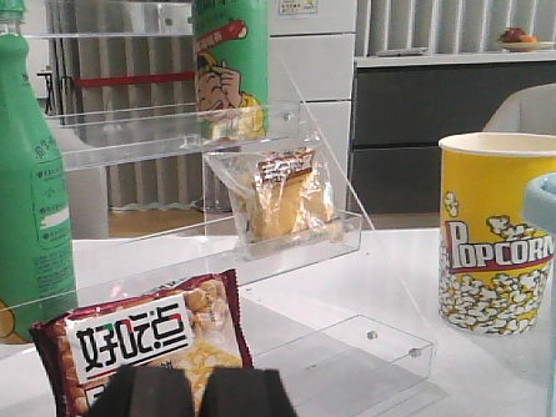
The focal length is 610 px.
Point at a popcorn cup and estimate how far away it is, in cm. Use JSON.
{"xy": [494, 256], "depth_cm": 55.6}
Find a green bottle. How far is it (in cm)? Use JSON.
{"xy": [5, 159], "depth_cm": 34.8}
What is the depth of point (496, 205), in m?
0.54
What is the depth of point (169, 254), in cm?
86.1
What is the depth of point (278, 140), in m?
0.56
